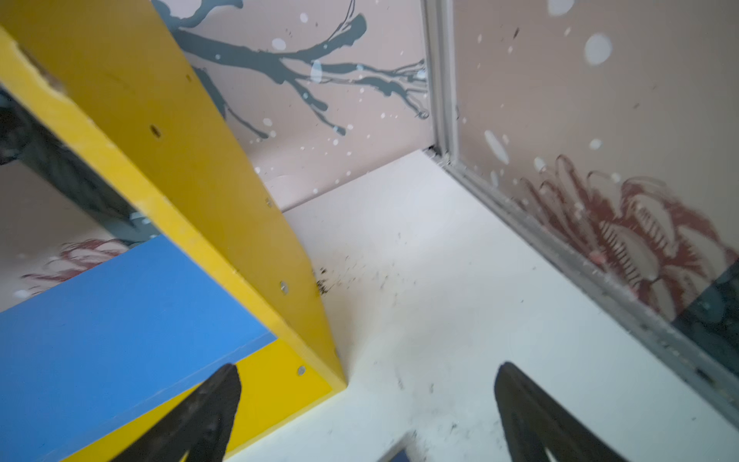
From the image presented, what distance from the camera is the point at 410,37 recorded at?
0.447 meters

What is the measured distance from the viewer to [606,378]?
0.232m

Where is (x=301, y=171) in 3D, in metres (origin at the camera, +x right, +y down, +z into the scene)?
(-0.134, -0.105, 0.522)

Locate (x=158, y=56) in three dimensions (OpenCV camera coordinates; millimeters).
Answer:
(-141, -107, 174)

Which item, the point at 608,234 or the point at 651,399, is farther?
the point at 608,234

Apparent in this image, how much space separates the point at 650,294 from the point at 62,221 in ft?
2.759

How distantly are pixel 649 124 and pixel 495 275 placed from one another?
191mm

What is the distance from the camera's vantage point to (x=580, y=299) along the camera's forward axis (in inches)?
11.02

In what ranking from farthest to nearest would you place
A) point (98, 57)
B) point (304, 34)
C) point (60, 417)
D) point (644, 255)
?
1. point (304, 34)
2. point (644, 255)
3. point (60, 417)
4. point (98, 57)

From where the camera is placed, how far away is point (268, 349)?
325 millimetres

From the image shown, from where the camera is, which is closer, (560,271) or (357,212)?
(560,271)

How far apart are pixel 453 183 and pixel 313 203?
0.271 m

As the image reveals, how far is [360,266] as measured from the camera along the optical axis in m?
0.389

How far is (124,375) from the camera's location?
19.4 centimetres

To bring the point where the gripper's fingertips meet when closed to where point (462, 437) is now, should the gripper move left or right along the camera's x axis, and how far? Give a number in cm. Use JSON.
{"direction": "right", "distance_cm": 8.5}

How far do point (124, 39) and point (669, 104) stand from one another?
0.371m

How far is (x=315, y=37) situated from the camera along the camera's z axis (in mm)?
406

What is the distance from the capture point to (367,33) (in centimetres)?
42.4

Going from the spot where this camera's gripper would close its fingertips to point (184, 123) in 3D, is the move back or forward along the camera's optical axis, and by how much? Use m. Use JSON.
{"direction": "forward", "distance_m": 0.073}

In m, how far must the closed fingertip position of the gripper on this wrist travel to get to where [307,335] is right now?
0.143

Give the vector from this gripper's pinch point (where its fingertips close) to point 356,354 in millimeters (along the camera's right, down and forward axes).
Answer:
(-12, 89, 210)

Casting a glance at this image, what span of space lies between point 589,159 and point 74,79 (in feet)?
1.294

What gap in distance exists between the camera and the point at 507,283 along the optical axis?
1.025 ft

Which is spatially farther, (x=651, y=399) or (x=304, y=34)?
(x=304, y=34)

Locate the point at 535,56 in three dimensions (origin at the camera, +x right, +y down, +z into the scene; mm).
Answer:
(188, -180, 293)

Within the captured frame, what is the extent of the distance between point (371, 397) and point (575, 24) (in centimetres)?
39.2

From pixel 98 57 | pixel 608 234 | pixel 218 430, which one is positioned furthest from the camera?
pixel 608 234
